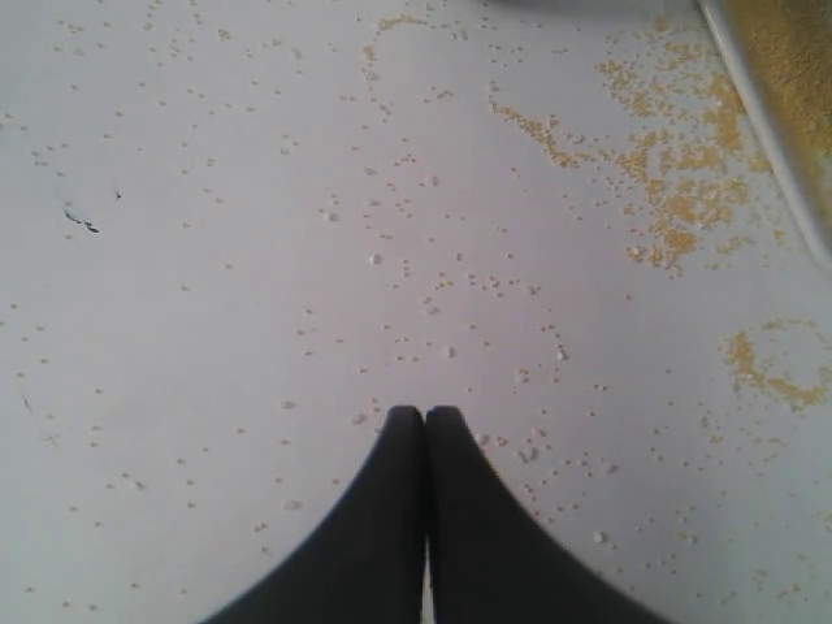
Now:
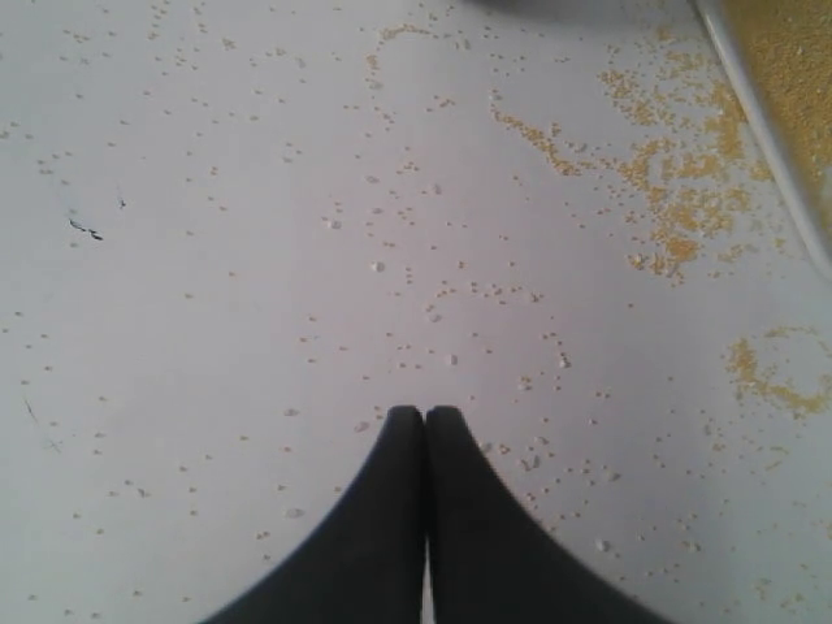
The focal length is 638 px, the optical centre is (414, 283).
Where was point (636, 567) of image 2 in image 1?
[633, 558]
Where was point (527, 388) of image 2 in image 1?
[525, 380]
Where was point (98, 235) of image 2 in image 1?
[93, 228]
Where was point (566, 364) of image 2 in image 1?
[563, 356]
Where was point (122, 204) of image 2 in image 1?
[118, 196]
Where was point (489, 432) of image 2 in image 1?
[486, 424]
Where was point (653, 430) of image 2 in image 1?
[650, 422]
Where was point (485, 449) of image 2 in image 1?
[483, 442]
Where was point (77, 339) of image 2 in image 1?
[73, 332]
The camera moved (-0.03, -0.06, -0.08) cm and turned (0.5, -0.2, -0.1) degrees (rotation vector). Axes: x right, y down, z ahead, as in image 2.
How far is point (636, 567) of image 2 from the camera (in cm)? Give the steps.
Same point in image 1: (633, 558)
Lens distortion: small
Without the rotation = (633, 558) rotated by (-0.5, 0.2, 0.1) degrees = (636, 565)
Disparity in y = 565 - 567 = -2 px, too small to triangulate
Depth ~ 26.3 cm
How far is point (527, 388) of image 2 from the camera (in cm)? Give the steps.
Same point in image 1: (525, 380)
Lens distortion: small
Without the rotation = (525, 380) rotated by (-0.5, 0.2, 0.1) degrees = (527, 386)
Disparity in y = 386 - 388 = -2 px, too small to triangulate
Depth ~ 27.0 cm
